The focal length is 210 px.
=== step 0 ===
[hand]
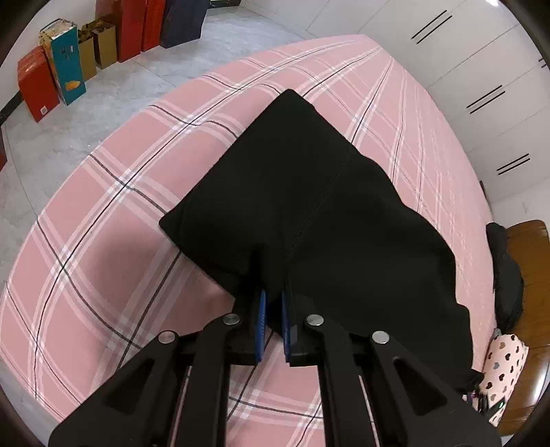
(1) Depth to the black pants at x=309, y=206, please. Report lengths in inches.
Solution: approximately 6.2 inches
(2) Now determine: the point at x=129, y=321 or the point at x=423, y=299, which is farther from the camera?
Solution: the point at x=423, y=299
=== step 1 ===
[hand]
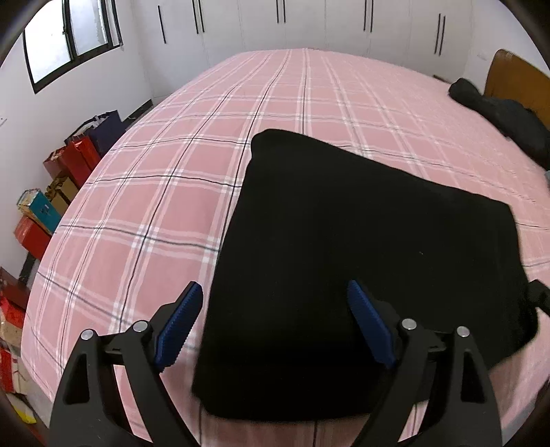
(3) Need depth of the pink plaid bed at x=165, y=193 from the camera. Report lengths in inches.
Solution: approximately 9.2 inches
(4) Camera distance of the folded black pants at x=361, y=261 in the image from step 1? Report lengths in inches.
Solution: approximately 6.1 inches
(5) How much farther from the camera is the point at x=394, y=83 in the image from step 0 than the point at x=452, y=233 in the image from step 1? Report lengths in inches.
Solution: 12.4 inches
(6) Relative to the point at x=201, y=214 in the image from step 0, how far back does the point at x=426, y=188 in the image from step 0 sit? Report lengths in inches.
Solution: approximately 8.1 inches
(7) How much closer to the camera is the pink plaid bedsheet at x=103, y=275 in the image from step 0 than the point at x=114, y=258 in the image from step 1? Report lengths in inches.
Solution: 2.9 inches
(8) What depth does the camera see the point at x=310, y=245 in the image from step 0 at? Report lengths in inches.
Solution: approximately 6.0 inches
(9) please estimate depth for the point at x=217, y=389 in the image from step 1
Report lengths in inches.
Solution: approximately 4.2 inches
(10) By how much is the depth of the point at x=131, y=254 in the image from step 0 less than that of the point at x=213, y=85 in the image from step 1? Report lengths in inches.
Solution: 14.2 inches
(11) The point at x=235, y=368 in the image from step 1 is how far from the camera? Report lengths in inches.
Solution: approximately 4.5 inches
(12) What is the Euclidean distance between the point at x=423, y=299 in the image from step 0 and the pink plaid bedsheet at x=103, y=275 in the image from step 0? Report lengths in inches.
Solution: approximately 12.4 inches
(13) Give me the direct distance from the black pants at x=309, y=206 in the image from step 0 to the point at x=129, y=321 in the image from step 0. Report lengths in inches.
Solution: approximately 6.0 inches
